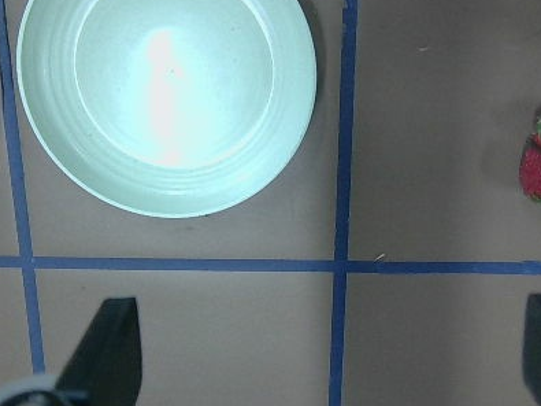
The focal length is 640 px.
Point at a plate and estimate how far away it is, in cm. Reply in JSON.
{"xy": [166, 62], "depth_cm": 43.8}
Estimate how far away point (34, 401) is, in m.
0.100
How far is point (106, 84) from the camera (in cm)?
44.3
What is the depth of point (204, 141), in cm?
45.4
